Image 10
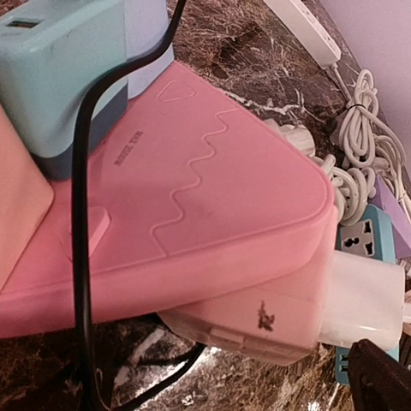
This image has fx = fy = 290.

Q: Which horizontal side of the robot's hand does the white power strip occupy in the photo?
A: right
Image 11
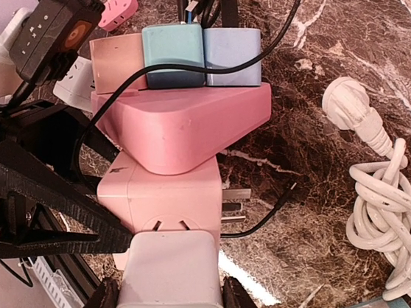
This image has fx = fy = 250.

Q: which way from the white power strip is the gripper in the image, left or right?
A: right
